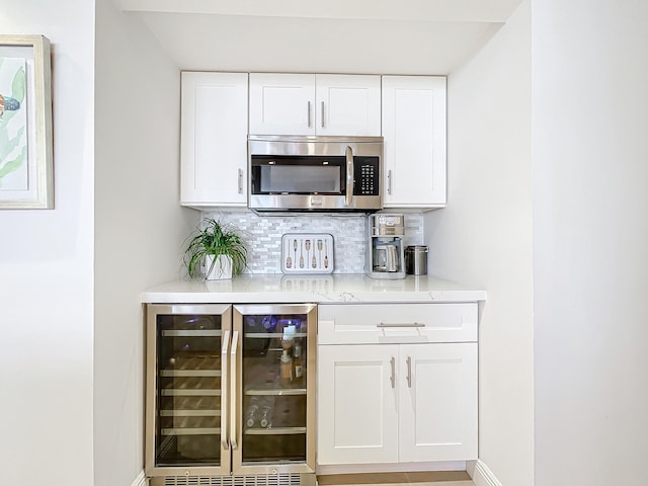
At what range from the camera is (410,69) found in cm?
220

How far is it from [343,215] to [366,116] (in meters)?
0.65

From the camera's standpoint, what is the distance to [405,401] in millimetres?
1859

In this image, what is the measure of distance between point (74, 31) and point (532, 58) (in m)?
1.63

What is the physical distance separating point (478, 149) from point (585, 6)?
1144 millimetres

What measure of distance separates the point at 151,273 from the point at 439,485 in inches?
68.2

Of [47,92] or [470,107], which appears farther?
[470,107]

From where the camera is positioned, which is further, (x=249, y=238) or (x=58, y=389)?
(x=249, y=238)

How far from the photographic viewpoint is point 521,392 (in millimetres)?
1514

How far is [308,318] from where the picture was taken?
1.82 metres

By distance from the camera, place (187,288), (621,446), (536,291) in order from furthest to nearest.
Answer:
(187,288) → (536,291) → (621,446)

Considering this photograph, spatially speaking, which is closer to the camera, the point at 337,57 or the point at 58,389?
the point at 58,389

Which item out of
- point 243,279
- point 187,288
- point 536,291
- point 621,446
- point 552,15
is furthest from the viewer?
point 243,279

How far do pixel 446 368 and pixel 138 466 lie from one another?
57.7 inches

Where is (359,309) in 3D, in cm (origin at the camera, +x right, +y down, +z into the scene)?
(17, 32, 186)

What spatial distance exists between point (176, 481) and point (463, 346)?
1.48 meters

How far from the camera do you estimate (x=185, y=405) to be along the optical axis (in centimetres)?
184

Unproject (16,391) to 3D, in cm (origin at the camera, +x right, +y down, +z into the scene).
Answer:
(-109, 52, 137)

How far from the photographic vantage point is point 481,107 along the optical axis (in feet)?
6.08

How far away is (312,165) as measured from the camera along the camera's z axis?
2.24 meters

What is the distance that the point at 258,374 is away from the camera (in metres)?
1.86

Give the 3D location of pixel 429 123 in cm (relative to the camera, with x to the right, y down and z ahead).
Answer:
(63, -71, 230)

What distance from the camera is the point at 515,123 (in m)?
1.55
